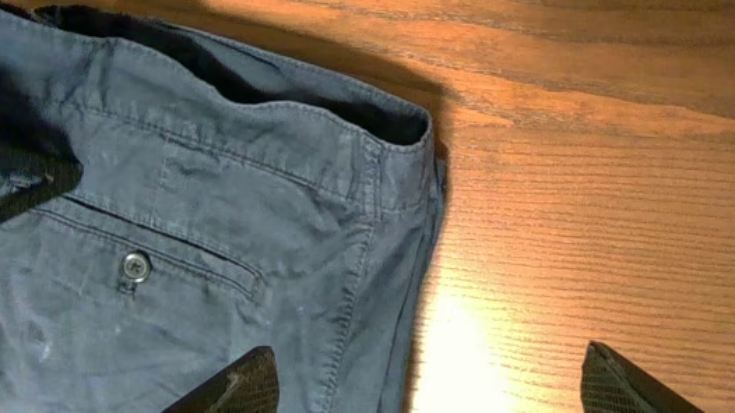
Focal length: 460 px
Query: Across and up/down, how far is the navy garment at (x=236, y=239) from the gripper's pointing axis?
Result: In the gripper frame, pointing the fingers straight at the navy garment at (x=236, y=239) calls for a shift of 10.7 centimetres left and 4.6 centimetres down.
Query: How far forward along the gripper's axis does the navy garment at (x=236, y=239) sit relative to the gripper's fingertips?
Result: To be level with the navy garment at (x=236, y=239), the gripper must still advance 15.2 centimetres.
